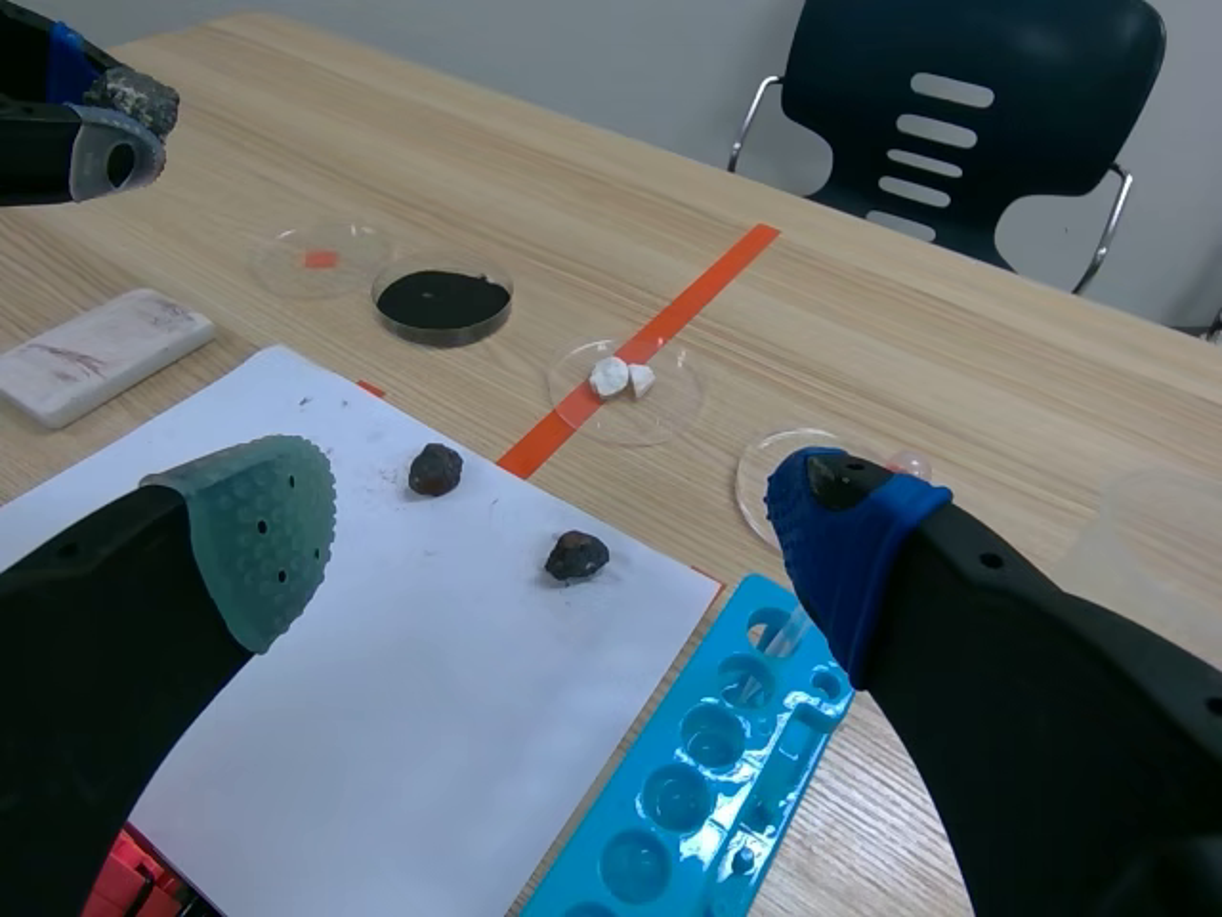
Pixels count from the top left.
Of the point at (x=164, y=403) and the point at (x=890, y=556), the point at (x=890, y=556) is higher.
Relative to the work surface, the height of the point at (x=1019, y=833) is 21.1 centimetres.
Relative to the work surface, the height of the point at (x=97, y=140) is 18.6 centimetres.
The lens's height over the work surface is 29.4 centimetres.
